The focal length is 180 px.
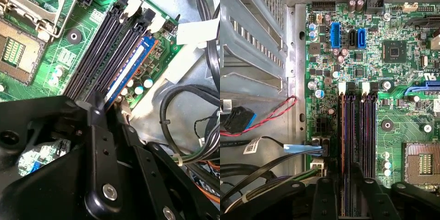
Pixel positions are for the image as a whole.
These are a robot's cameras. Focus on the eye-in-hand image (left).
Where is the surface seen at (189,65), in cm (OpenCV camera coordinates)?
(7.1, -4.0, 16.8)

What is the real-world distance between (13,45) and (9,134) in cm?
10.5

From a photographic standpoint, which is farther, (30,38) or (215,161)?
(215,161)

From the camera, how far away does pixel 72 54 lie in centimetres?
15.0

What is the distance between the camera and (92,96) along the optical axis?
0.16 metres

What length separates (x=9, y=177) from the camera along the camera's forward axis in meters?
0.06

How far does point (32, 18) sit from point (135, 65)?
0.271 feet

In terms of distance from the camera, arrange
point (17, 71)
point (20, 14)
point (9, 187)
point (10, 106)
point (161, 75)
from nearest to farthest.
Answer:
point (9, 187), point (10, 106), point (20, 14), point (17, 71), point (161, 75)

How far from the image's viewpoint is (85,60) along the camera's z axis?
14.8 centimetres

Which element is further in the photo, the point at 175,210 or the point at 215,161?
the point at 215,161

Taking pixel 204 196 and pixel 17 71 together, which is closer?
pixel 204 196

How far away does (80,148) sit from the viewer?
87mm

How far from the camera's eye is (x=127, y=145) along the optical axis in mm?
103

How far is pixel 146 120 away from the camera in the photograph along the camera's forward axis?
0.20 m

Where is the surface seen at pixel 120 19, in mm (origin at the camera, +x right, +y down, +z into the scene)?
(8, -67, 134)

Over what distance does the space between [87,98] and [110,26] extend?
2.51 inches

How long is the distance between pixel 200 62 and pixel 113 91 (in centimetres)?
9.3

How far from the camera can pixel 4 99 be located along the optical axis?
0.540 ft

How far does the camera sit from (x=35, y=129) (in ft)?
0.28

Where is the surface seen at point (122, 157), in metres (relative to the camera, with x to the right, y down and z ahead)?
(0.007, 0.027, 0.102)

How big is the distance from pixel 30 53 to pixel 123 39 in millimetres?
77

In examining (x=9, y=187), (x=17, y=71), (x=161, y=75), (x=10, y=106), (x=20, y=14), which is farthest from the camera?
(x=161, y=75)

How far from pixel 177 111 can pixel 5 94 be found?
0.17m
